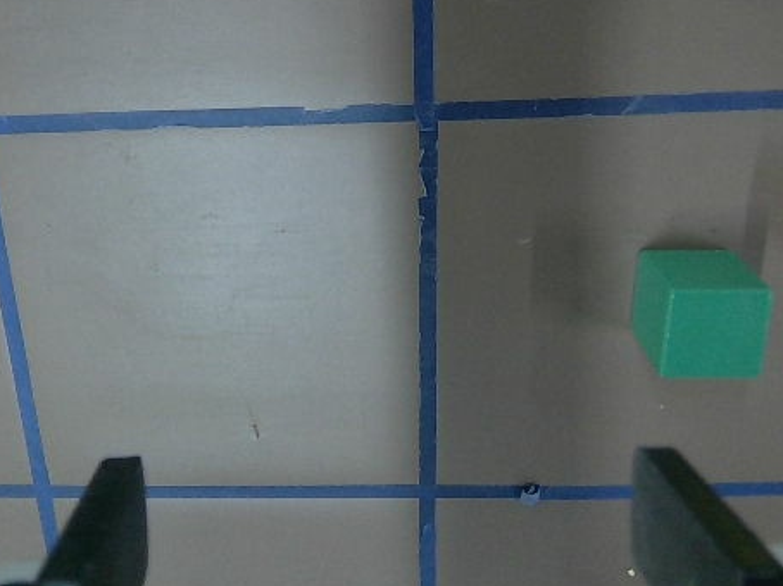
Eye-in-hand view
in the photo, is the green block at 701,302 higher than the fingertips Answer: yep
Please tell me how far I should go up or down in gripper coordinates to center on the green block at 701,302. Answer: 1.0 in down
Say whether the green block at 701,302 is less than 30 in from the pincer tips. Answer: yep
